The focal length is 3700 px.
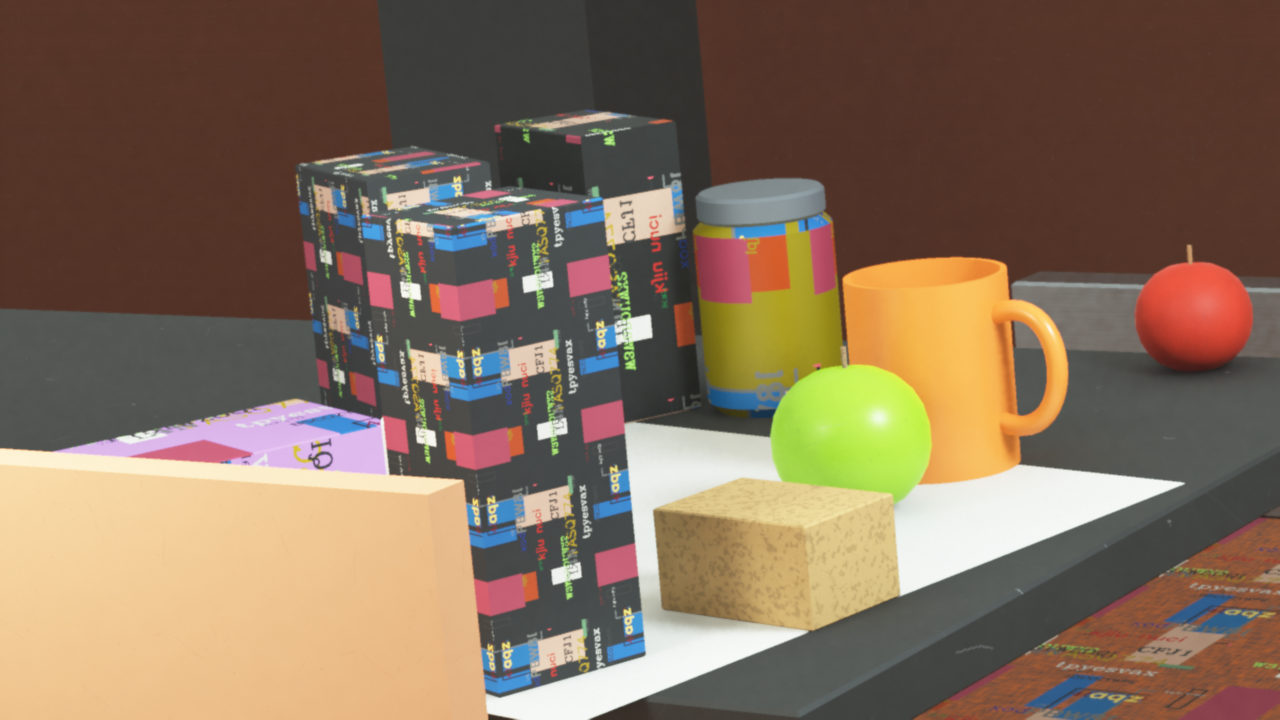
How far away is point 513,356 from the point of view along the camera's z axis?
1.49m

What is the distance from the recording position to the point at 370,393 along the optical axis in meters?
1.90

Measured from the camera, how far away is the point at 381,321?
5.012 feet

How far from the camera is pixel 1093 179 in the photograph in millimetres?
4752

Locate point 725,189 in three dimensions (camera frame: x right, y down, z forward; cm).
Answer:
(4.6, -9.2, 200.3)

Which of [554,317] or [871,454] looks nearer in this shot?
[554,317]

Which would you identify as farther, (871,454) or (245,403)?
(245,403)

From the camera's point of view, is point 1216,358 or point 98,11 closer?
point 1216,358

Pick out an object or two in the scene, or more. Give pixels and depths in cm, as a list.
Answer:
- jar (765,291): 196.7 cm

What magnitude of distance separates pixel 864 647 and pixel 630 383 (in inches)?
19.19

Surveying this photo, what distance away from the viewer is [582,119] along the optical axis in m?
2.04

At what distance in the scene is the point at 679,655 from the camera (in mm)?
1547

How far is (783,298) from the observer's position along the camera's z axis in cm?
196.8

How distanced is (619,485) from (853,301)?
30.9 cm

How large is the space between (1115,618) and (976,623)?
240.3 centimetres

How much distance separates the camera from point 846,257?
196.43 inches

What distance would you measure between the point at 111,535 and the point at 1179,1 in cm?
345.8

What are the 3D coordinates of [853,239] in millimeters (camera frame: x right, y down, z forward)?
(287, -162, 4977)
